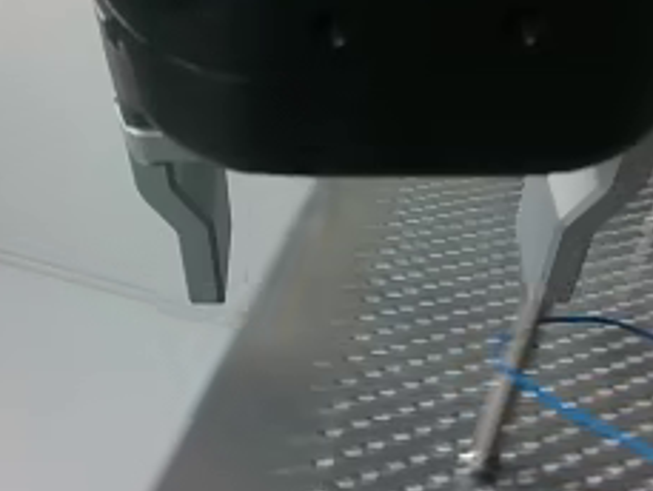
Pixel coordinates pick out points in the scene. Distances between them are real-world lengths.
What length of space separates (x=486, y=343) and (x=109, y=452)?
929mm

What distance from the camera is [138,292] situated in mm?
1576

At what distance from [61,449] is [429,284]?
909 mm

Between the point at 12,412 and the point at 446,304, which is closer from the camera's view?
the point at 446,304

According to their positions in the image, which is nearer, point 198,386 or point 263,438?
point 263,438

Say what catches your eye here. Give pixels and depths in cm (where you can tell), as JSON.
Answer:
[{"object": "thin upright post", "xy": [506, 372], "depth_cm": 36.5}, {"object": "blue cable", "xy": [625, 443]}]

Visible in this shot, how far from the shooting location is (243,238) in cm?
147.9

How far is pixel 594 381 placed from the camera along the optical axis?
47.1cm

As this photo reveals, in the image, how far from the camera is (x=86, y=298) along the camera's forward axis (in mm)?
1570

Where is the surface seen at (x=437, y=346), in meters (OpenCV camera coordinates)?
(0.060, 0.055, 0.472)

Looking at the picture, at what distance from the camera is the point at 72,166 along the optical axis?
4.856 ft

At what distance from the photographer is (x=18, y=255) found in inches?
62.92

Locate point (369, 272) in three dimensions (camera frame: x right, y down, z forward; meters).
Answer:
(0.026, 0.016, 0.526)

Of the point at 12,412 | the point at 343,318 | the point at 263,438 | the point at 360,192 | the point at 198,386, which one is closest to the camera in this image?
the point at 263,438

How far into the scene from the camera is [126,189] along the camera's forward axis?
1479 millimetres

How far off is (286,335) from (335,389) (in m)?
0.05

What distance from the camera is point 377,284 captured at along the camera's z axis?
517 mm

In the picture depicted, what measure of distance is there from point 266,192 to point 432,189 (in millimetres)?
800
